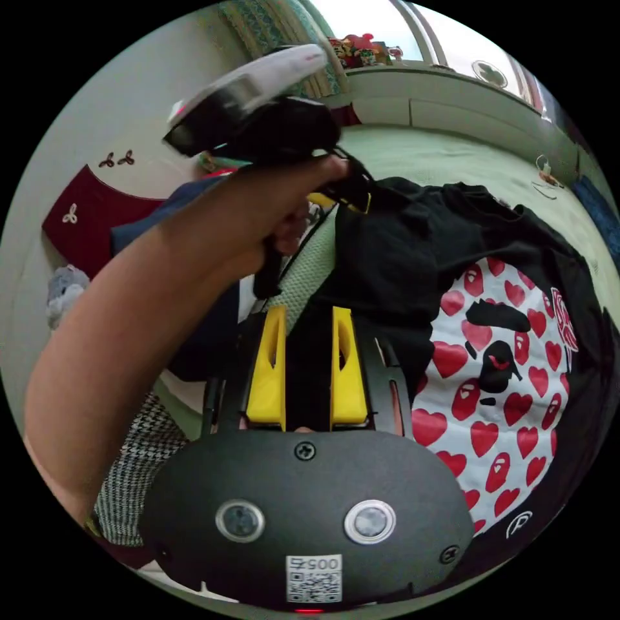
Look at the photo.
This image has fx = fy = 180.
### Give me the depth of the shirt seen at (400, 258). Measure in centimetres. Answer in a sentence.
The shirt seen at (400, 258) appears at a camera distance of 17.9 cm.

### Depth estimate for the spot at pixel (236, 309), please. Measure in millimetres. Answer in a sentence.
Measured from the camera, the spot at pixel (236, 309) is 185 mm away.

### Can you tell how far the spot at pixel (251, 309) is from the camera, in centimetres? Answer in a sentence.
The estimated depth of the spot at pixel (251, 309) from the camera is 19.8 cm.

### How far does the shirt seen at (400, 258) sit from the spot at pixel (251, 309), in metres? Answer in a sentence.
A string stretched from the spot at pixel (251, 309) to the shirt seen at (400, 258) would measure 0.176 m.

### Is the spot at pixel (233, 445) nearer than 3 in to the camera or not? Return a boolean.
true

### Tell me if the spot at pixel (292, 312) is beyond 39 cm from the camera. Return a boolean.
false

